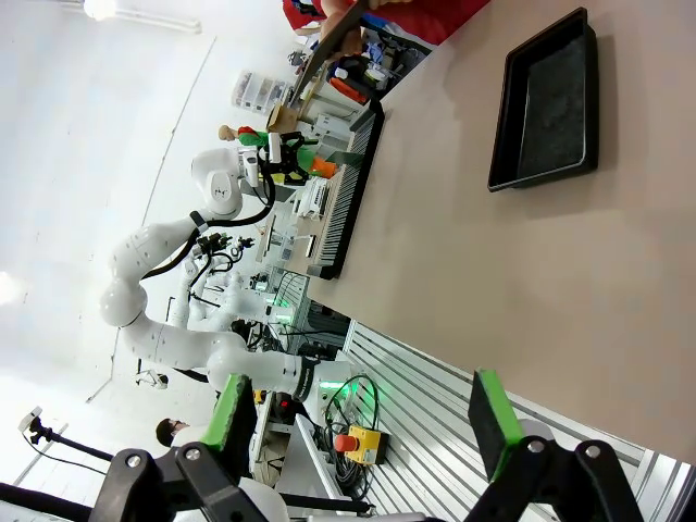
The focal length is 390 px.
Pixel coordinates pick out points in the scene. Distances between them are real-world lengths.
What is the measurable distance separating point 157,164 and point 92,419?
11.063 ft

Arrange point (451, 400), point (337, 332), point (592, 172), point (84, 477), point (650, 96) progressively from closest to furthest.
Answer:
point (650, 96) → point (592, 172) → point (451, 400) → point (337, 332) → point (84, 477)

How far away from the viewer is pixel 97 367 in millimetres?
4800

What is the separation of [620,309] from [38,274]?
6.188 m

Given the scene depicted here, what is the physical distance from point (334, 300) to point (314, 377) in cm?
24.2

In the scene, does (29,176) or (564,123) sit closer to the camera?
(564,123)

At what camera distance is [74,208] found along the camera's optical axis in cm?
442.6

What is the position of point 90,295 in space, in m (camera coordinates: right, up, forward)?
(-3.659, -0.342, 4.665)

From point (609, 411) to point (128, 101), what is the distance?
5.876 m

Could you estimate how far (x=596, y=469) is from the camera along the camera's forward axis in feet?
0.244

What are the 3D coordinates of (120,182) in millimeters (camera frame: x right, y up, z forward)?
(-3140, 1207, 4602)

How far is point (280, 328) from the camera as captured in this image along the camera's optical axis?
2183 millimetres

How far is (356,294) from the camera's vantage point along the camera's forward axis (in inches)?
31.98

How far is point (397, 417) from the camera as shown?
2.573 ft

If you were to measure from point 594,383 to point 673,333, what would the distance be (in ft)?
0.238

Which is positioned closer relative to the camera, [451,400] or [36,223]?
[451,400]

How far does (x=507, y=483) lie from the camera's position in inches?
3.07

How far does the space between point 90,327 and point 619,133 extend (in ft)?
19.768

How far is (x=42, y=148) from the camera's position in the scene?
4111 mm

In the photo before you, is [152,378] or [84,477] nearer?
[152,378]

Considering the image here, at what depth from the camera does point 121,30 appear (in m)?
4.225

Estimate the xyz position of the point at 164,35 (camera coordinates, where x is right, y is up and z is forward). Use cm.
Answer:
(-266.8, 337.2, 445.3)

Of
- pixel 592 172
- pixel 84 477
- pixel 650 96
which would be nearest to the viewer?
pixel 650 96
